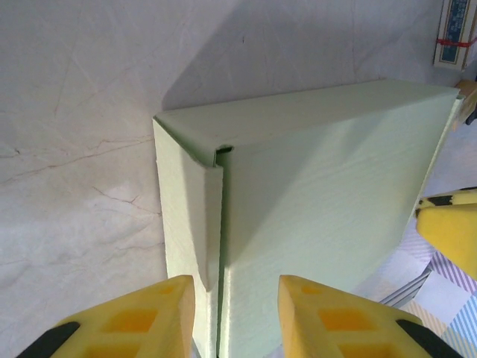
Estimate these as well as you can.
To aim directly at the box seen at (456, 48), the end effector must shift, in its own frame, up.
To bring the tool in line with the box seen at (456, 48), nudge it right.
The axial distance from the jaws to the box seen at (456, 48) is 13.1 cm.
